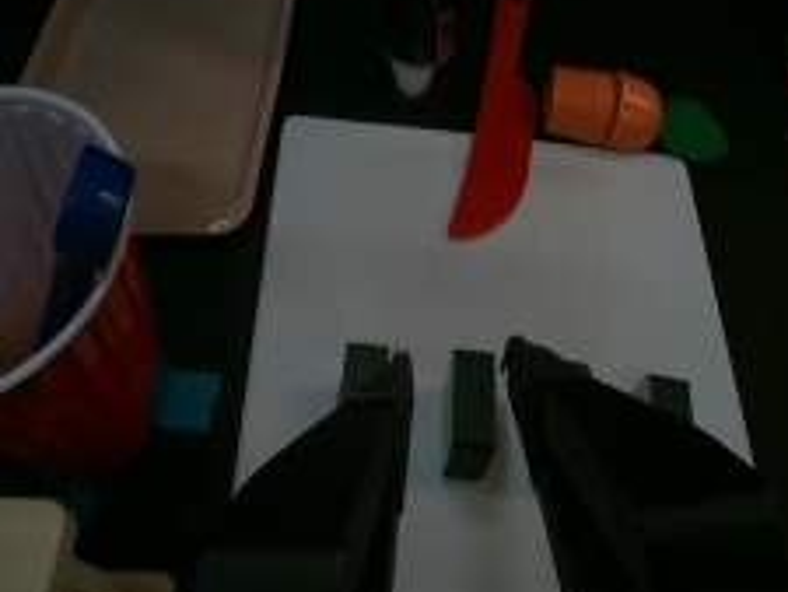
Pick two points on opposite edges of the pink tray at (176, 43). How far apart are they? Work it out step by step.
True span ≈ 14.3 cm
Edge pixels: (37, 39), (273, 92)
Span in pixels = sqrt((273 - 37)^2 + (92 - 39)^2) = 242 px
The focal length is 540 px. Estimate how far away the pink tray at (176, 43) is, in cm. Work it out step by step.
Depth = focal length * true span / span in pixels = 540 * 14.3 / 242 = 31.9 cm
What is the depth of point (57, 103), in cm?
19.7
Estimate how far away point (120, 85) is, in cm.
32.4
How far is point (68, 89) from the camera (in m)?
0.319
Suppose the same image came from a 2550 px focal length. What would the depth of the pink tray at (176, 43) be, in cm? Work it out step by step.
Depth = focal length * true span / span in pixels = 2550 * 14.3 / 242 = 150.7 cm
